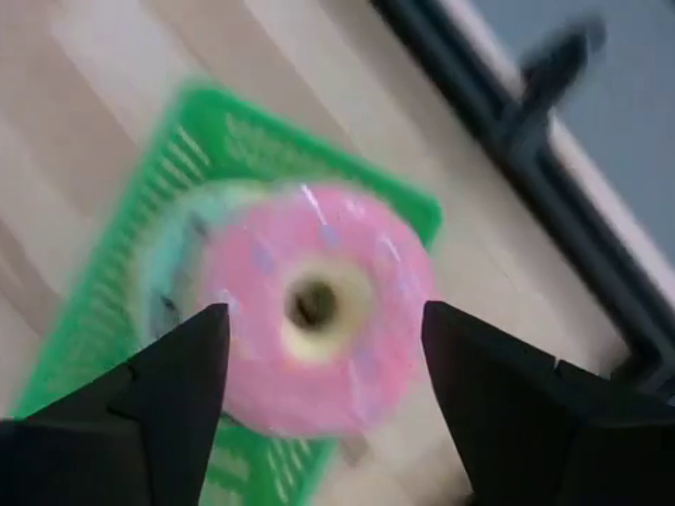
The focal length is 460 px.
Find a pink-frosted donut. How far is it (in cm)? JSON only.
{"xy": [317, 304], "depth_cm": 14.5}
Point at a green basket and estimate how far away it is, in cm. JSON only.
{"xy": [127, 267], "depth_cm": 17.1}
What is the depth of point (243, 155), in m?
0.177
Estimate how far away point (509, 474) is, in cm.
7.3
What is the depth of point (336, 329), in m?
0.140
